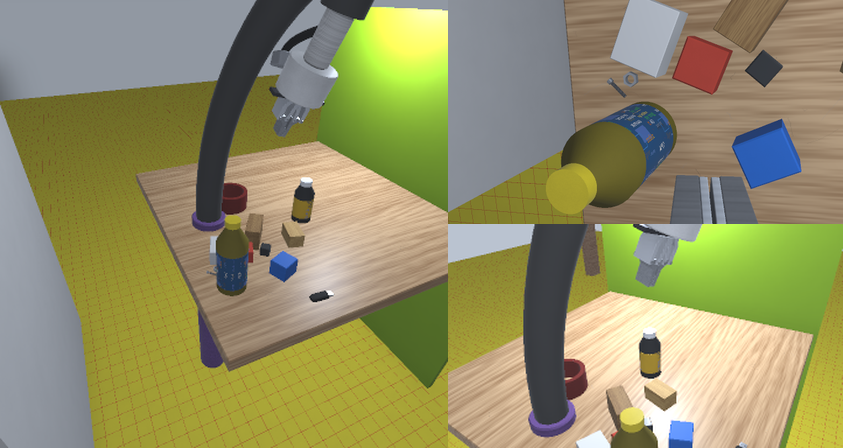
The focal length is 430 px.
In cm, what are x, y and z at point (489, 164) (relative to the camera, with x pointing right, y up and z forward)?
(-29.2, -9.8, 80.2)

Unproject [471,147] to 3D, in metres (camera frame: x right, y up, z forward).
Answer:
(-0.307, -0.062, 0.757)

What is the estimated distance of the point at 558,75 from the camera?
41.34 inches

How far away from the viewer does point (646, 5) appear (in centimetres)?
36.6

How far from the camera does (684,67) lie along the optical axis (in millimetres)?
369

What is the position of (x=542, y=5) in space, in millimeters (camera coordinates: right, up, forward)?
(-234, 243, 982)

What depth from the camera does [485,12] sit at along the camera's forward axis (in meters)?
0.796

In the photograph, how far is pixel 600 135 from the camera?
30.4cm

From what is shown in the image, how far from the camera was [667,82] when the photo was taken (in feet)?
1.344

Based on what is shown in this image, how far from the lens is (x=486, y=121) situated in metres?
0.796

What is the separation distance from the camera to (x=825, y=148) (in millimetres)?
376

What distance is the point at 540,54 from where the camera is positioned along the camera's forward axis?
973mm
